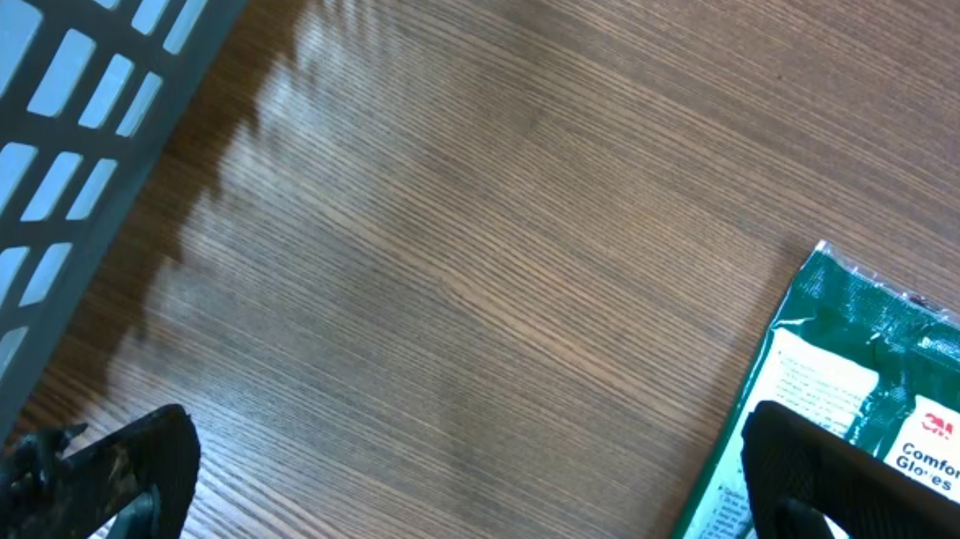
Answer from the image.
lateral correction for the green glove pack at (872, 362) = right
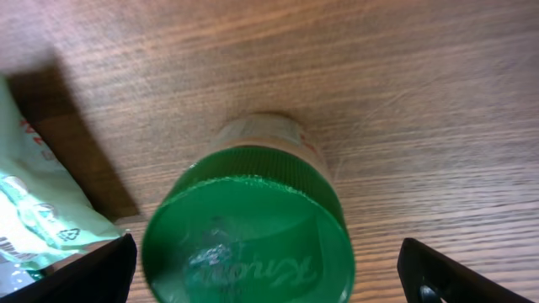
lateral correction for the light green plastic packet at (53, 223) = left
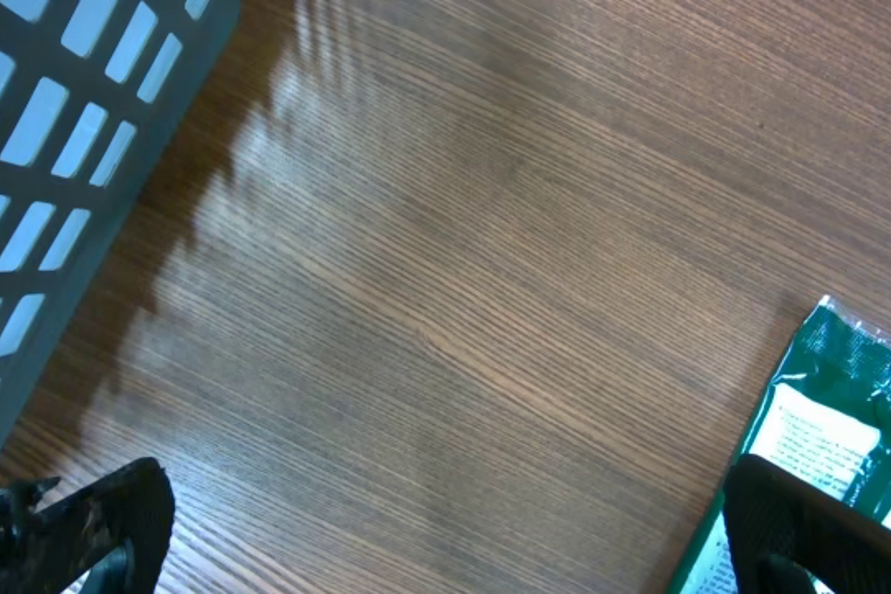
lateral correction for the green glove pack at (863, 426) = right
